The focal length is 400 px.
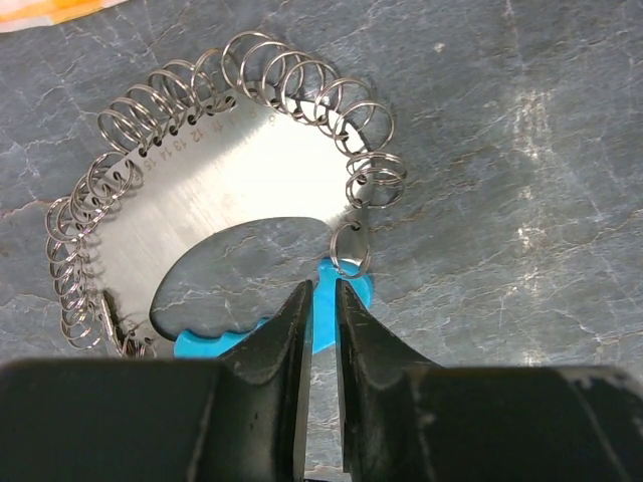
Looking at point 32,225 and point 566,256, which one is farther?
point 32,225

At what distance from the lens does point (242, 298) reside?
189 mm

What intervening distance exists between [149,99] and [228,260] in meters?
0.08

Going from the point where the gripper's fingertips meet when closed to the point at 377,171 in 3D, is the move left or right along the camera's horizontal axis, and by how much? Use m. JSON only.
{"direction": "right", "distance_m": 0.021}

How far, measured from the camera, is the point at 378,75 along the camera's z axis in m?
0.14

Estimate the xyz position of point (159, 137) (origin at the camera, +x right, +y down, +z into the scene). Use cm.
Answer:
(-7.1, -4.4, 16.5)

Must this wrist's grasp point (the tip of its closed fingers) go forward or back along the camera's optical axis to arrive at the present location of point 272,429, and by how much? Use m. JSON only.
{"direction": "back", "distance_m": 0.095}

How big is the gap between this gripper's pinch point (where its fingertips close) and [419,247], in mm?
43

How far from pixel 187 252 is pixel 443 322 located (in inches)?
4.77

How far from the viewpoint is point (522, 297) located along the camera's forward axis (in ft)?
0.52

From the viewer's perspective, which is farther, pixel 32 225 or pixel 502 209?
pixel 32 225

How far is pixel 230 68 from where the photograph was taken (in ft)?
0.49

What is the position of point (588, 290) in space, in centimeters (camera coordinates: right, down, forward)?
(10.1, 1.9, 15.1)

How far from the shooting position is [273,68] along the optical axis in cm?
14.6

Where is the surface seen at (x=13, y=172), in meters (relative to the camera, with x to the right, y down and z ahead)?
(-0.154, -0.034, 0.191)

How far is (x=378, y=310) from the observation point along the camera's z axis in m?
0.17

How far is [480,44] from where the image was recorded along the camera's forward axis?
0.420 ft

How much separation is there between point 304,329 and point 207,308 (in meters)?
0.10

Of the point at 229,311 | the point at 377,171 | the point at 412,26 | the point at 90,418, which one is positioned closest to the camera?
the point at 90,418

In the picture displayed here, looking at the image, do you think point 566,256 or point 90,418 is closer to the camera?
point 90,418

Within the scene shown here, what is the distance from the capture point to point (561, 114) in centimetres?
13.0

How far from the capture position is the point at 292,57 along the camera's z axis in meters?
0.14

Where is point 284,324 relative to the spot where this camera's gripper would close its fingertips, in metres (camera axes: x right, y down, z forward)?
(-0.009, 0.003, -0.047)

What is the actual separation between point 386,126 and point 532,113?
0.162ft

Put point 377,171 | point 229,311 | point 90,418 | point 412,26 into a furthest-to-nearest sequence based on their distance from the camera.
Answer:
point 229,311 > point 377,171 > point 412,26 > point 90,418

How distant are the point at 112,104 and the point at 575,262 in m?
0.19

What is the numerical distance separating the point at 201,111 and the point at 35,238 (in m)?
0.12
